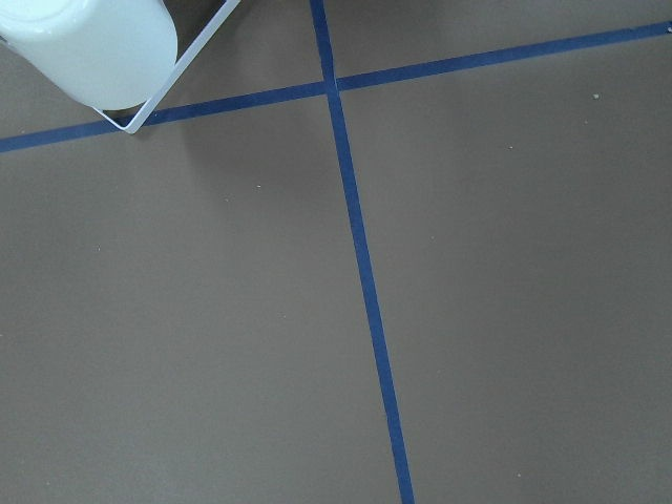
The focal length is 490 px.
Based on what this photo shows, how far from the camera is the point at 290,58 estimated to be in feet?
1.19

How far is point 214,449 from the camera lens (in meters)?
0.37

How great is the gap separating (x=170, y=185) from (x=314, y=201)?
108 mm

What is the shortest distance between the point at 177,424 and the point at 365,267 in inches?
7.32

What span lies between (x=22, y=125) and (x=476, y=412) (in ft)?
1.32

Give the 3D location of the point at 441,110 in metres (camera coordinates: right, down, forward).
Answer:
(0.079, -0.109, 0.369)

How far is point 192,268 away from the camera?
1.203 feet

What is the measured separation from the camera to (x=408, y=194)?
0.37 m

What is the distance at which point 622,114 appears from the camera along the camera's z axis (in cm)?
37.3

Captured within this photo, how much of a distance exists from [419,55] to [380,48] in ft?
0.10

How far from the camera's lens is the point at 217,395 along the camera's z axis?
0.37m

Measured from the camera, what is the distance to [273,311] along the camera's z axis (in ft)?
1.21

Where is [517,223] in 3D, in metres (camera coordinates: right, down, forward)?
(0.138, -0.024, 0.374)

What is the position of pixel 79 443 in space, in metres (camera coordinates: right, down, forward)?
(-0.195, 0.143, 0.368)

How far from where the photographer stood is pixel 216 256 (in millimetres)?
367

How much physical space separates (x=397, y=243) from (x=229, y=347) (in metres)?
0.15

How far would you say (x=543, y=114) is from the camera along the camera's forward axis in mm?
371

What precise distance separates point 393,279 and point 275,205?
10.5 centimetres
